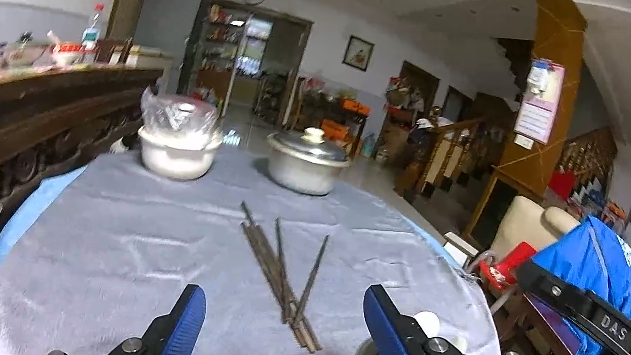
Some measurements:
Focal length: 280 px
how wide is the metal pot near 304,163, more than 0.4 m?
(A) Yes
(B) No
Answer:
(B) No
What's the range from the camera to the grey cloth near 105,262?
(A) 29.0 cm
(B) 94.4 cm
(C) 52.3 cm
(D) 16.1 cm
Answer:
(A) 29.0 cm
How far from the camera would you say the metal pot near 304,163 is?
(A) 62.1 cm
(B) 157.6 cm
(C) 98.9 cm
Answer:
(A) 62.1 cm
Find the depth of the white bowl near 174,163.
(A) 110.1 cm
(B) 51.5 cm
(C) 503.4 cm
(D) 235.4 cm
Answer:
(B) 51.5 cm
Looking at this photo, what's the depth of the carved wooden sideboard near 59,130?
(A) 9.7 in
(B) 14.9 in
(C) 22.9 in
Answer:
(B) 14.9 in
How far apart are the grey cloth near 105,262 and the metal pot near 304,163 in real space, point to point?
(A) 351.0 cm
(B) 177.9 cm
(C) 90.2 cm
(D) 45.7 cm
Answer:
(D) 45.7 cm
